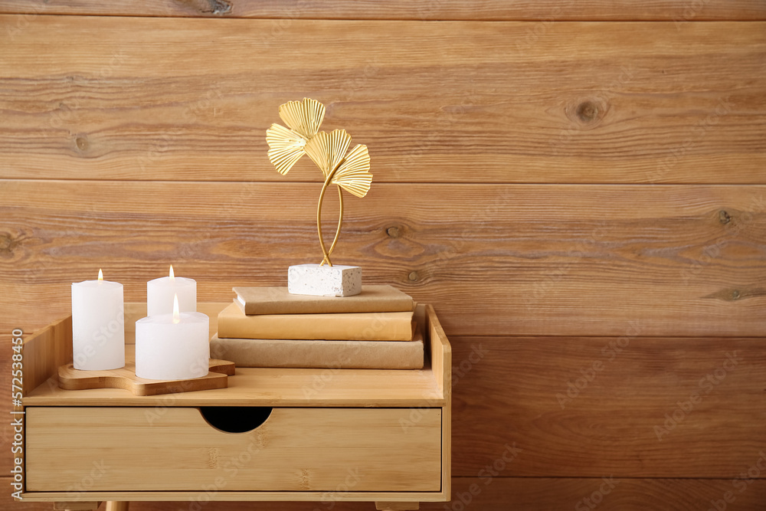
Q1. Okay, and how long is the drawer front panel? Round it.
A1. about 37 cm

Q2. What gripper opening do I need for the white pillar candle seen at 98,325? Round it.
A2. about 5 cm

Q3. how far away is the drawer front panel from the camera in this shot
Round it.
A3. about 83 cm

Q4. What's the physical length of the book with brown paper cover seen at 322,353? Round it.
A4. about 21 cm

